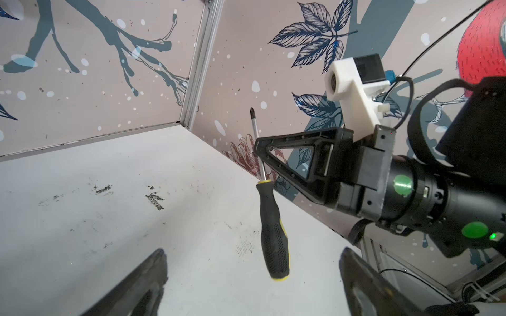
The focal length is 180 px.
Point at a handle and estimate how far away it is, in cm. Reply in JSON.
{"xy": [275, 240], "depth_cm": 15.7}
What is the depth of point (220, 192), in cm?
46.3
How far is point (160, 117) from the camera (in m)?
0.62
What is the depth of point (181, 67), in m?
0.59
